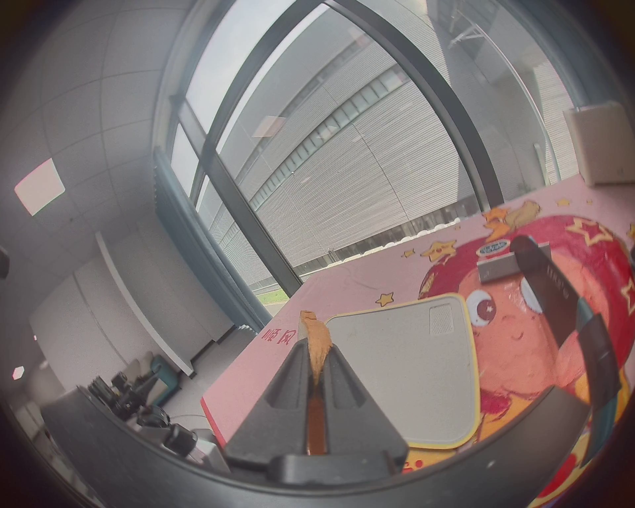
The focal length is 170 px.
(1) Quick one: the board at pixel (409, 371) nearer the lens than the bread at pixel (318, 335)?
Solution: no
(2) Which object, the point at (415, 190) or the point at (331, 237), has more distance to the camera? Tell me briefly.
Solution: The point at (331, 237) is the farther one.
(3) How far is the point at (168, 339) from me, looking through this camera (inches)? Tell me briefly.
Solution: Somewhere near 83.6 inches.
